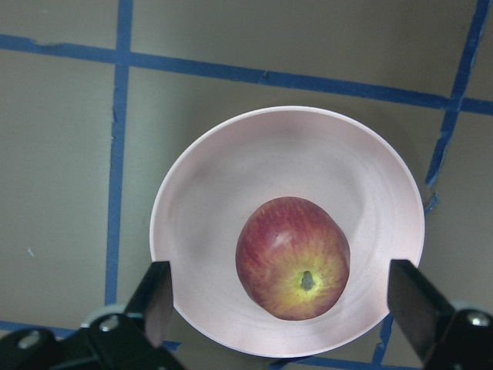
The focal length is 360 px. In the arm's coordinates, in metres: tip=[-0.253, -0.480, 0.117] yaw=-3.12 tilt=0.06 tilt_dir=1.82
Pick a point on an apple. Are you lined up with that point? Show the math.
Apple: pixel (291, 247)
Spot straight below the gripper: (271, 213)
Error right in the picture ≈ 0.011 m
Error up in the picture ≈ -0.012 m
Picture right, in the arm's axes = (cos(yaw), sin(yaw)) = (cos(-3.12), sin(-3.12)) = (-1.000, -0.022)
Picture up, in the arm's axes = (-sin(yaw), cos(yaw)) = (0.022, -1.000)
Move = error right × picture right + error up × picture up = 0.011 × (-1.000, -0.022) + (-0.012) × (0.022, -1.000) = (-0.011, 0.012) m
Target = tip + move = (-0.253, -0.480) + (-0.011, 0.012) = (-0.264, -0.468) m
Distance to move = √((-0.011)² + 0.012²) = 0.016 m
Lined up (within 0.02 m)? 0.016 < 0.02, so yes
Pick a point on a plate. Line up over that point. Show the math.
Plate: pixel (313, 154)
Spot straight below the gripper: (271, 213)
Error right in the picture ≈ 0.033 m
Error up in the picture ≈ 0.030 m
Picture right, in the arm's axes = (cos(yaw), sin(yaw)) = (cos(-3.12), sin(-3.12)) = (-1.000, -0.022)
Picture up, in the arm's axes = (-sin(yaw), cos(yaw)) = (0.022, -1.000)
Move = error right × picture right + error up × picture up = 0.033 × (-1.000, -0.022) + 0.030 × (0.022, -1.000) = (-0.032, -0.031) m
Target = tip + move = (-0.253, -0.480) + (-0.032, -0.031) = (-0.285, -0.511) m
Distance to move = √((-0.032)² + (-0.031)²) = 0.045 m
Lined up before the move (within 0.02 m)? 0.045 ≥ 0.02, so no
